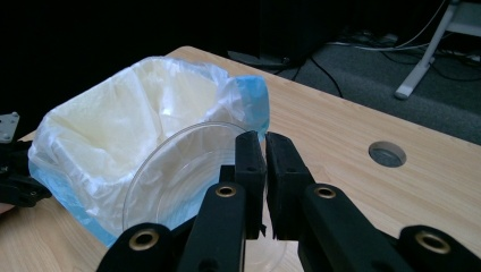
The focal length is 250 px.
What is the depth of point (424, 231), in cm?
5.7
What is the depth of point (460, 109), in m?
1.286
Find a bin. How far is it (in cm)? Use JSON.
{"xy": [114, 124], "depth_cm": 31.1}
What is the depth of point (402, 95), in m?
1.360
